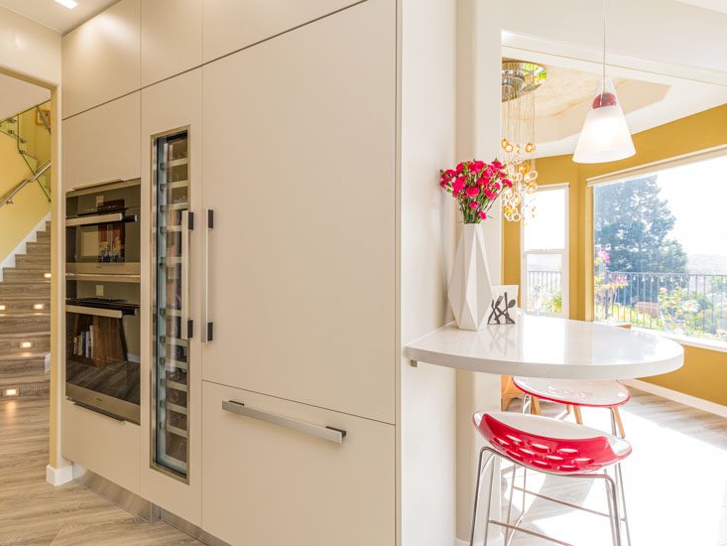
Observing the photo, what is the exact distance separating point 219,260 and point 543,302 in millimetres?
5266

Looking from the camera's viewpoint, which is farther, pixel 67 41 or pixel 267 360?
pixel 67 41

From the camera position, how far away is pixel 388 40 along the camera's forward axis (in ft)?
4.55

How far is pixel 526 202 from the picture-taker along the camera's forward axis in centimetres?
472

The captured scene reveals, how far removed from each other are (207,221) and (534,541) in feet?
7.11

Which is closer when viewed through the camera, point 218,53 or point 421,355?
point 421,355

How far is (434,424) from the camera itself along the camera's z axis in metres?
1.70

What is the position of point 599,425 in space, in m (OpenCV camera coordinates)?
(1.99, 1.28, 3.77)

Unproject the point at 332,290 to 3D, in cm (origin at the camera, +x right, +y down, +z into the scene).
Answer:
(-11, 6, 152)

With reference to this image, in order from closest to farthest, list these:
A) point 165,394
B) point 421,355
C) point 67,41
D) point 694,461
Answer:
point 421,355
point 165,394
point 67,41
point 694,461

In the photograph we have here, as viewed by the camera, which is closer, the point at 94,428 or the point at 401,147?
the point at 401,147

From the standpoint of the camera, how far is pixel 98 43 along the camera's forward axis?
2.41 m

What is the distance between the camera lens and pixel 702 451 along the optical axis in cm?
330

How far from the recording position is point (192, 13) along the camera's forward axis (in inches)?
77.6

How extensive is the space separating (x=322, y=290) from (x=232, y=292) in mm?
491

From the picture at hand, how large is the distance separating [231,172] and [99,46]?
136cm

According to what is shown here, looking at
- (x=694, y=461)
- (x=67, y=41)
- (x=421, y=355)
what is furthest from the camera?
(x=694, y=461)

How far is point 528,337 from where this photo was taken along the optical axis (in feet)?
5.37

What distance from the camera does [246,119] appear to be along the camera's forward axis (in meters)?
1.77

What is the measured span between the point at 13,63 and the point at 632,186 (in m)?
5.66

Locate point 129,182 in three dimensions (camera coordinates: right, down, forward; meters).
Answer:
(-1.21, -0.47, 2.25)

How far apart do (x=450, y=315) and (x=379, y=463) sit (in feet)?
2.42

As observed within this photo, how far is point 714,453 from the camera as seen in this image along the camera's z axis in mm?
3270
